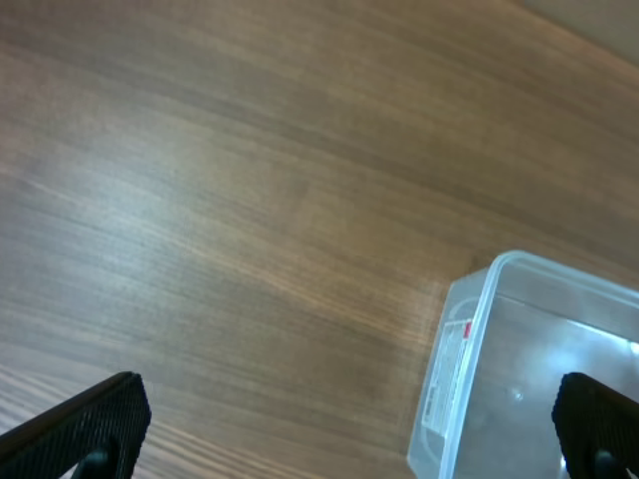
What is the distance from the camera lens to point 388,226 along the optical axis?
15.11 inches

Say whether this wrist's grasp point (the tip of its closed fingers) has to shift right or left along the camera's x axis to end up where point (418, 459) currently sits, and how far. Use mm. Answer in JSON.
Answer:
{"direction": "right", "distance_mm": 67}

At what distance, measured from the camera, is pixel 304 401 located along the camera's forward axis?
347mm

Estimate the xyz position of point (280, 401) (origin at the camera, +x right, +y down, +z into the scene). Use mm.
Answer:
(-30, 128, 345)

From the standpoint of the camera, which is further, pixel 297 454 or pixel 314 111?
pixel 314 111

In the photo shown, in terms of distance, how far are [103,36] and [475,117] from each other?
34.7 centimetres

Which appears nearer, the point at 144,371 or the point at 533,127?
the point at 144,371

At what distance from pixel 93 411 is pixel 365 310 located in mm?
299

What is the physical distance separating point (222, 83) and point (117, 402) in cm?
35.3

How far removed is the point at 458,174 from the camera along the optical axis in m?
0.402

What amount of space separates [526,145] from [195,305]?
345 millimetres

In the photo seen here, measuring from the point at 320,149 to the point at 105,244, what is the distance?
0.630 feet

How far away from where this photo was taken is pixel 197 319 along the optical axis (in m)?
0.350

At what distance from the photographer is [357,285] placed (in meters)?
0.370

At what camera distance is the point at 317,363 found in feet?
1.160

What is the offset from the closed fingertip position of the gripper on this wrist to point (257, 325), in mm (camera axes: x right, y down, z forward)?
(-56, 35, 259)

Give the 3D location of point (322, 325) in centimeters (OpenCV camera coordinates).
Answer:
(0.4, 7.1, 36.0)

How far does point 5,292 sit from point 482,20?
0.496m

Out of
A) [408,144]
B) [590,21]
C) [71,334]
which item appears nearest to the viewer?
[71,334]

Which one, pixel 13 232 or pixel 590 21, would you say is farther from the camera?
pixel 590 21

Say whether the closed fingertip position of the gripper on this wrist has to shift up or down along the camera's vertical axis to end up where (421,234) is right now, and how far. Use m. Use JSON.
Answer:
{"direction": "up", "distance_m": 0.038}

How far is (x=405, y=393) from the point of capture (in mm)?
357

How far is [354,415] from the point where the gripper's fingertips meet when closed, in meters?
0.277

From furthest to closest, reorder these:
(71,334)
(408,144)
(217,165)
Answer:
1. (408,144)
2. (217,165)
3. (71,334)

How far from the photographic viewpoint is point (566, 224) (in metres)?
0.405

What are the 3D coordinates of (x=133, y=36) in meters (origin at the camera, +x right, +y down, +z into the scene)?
(-0.162, -0.178, 0.392)

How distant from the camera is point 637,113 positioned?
44.2 cm
